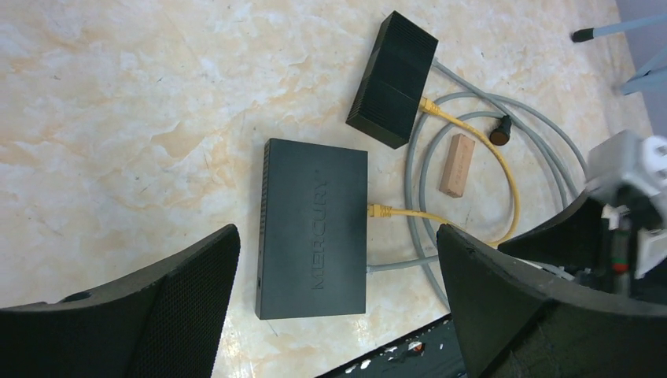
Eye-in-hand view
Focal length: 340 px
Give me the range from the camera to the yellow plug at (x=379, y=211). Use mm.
~349 millimetres
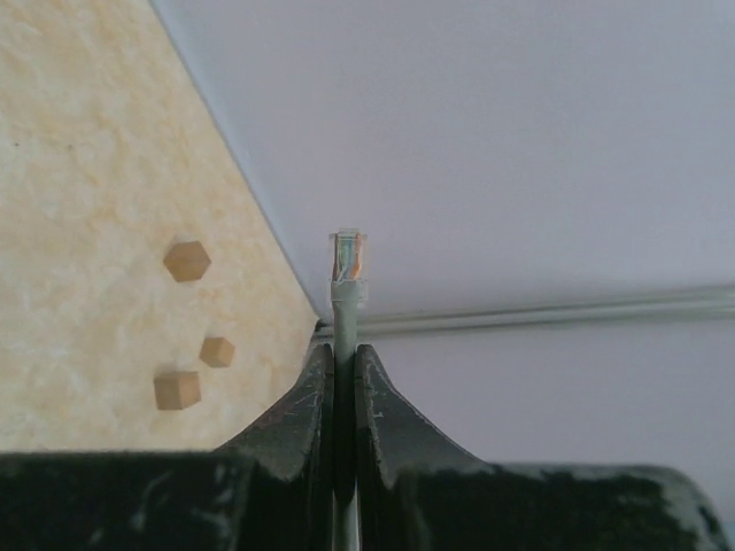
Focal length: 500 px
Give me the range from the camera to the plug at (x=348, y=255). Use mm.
~143 millimetres
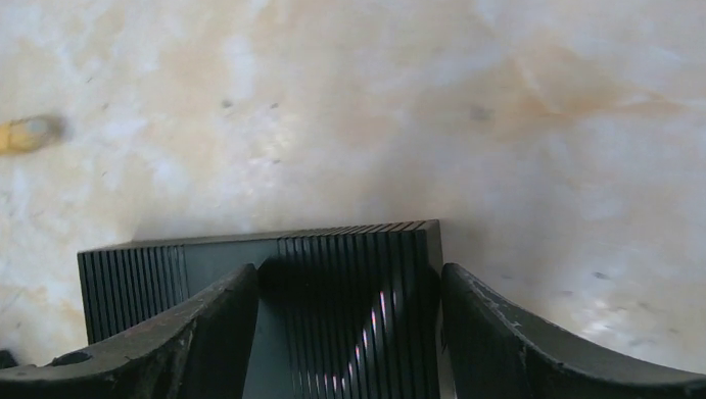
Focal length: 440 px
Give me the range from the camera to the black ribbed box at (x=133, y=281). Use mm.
~168 millimetres
